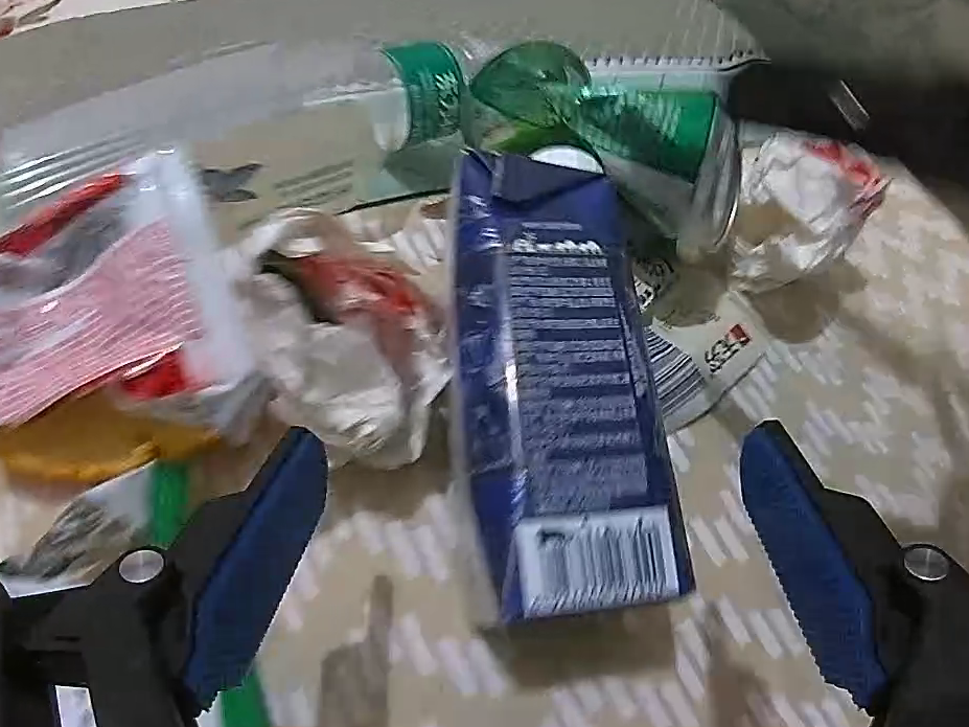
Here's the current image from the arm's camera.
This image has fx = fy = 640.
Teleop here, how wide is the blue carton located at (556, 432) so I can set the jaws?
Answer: 4.6 centimeters.
